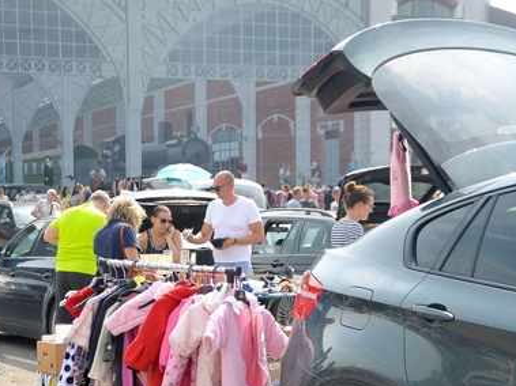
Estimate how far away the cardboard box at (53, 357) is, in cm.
954.7
